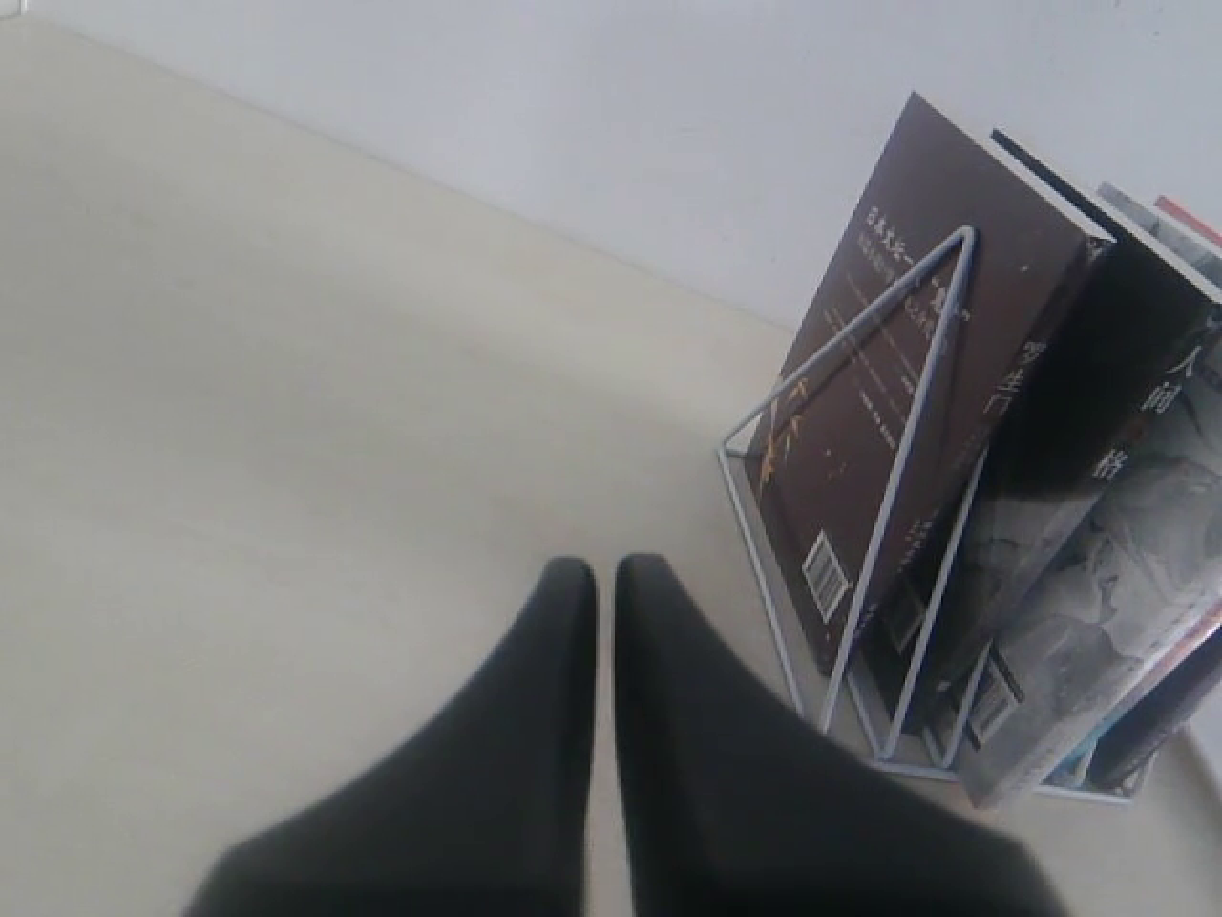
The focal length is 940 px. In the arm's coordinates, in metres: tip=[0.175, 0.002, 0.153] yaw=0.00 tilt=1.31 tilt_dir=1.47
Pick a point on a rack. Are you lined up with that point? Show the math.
Rack: at (905, 453)
Going straight down, the gripper lands: below the picture
Offset right in the picture ≈ 0.157 m
Offset up in the picture ≈ 0.211 m
Picture right, in the arm's axes = (cos(yaw), sin(yaw)) = (cos(0.00), sin(0.00)) = (1.000, 0.000)
Picture up, in the arm's axes = (-sin(yaw), cos(yaw)) = (0.000, 1.000)
Move = offset right * picture right + offset up * picture up = 0.157 * (1.000, 0.000) + 0.211 * (0.000, 1.000) = (0.157, 0.211) m
New position = tip + move = (0.175, 0.002) + (0.157, 0.211) = (0.332, 0.213) m
Length of the move = sqrt(0.157^2 + 0.211^2) = 0.263 m
Lined up (within 0.02 m)? 0.263 >= 0.02, so no
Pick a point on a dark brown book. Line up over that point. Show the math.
Dark brown book: at (917, 365)
Going straight down, the gripper lands: below the picture
Offset right in the picture ≈ 0.155 m
Offset up in the picture ≈ 0.238 m
Picture right, in the arm's axes = (cos(yaw), sin(yaw)) = (cos(0.00), sin(0.00)) = (1.000, 0.000)
Picture up, in the arm's axes = (-sin(yaw), cos(yaw)) = (0.000, 1.000)
Move = offset right * picture right + offset up * picture up = 0.155 * (1.000, 0.000) + 0.238 * (0.000, 1.000) = (0.155, 0.238) m
New position = tip + move = (0.175, 0.002) + (0.155, 0.238) = (0.330, 0.240) m
Length of the move = sqrt(0.155^2 + 0.238^2) = 0.284 m
Lined up before the move (within 0.02 m)? 0.284 >= 0.02, so no
